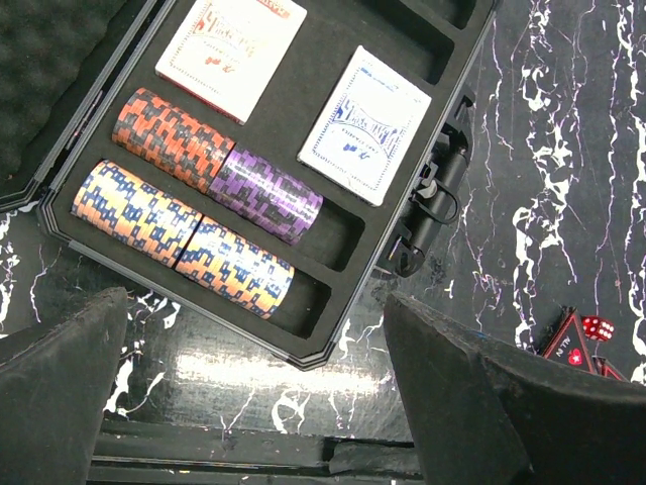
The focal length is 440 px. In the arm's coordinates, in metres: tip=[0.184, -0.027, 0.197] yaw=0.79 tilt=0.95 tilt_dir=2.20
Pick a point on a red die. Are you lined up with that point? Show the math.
Red die: pixel (597, 325)
Spot straight below the gripper: (210, 286)
Gap right in the picture ≈ 0.353 m
Gap up in the picture ≈ -0.039 m
Picture right, in the arm's axes = (cos(yaw), sin(yaw)) = (cos(0.79), sin(0.79)) = (0.704, 0.710)
Picture up, in the arm's axes = (-sin(yaw), cos(yaw)) = (-0.710, 0.704)
Move = gap right * picture right + gap up * picture up = 0.353 * (0.704, 0.710) + (-0.039) * (-0.710, 0.704) = (0.276, 0.223) m
Goal = tip + move = (0.184, -0.027) + (0.276, 0.223) = (0.460, 0.196) m
Distance to move = sqrt(0.276^2 + 0.223^2) = 0.355 m
Lined up (within 0.02 m)? 0.355 >= 0.02, so no
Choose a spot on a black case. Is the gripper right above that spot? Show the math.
Black case: pixel (421, 34)
Spot straight below the gripper: (210, 286)
Gap right in the picture ≈ 0.161 m
Gap up in the picture ≈ 0.190 m
Picture right, in the arm's axes = (cos(yaw), sin(yaw)) = (cos(0.79), sin(0.79)) = (0.704, 0.710)
Picture up, in the arm's axes = (-sin(yaw), cos(yaw)) = (-0.710, 0.704)
Move = gap right * picture right + gap up * picture up = 0.161 * (0.704, 0.710) + 0.190 * (-0.710, 0.704) = (-0.022, 0.248) m
Goal = tip + move = (0.184, -0.027) + (-0.022, 0.248) = (0.162, 0.221) m
Distance to move = sqrt((-0.022)^2 + 0.248^2) = 0.249 m
Lined up (within 0.02 m)? 0.249 >= 0.02, so no
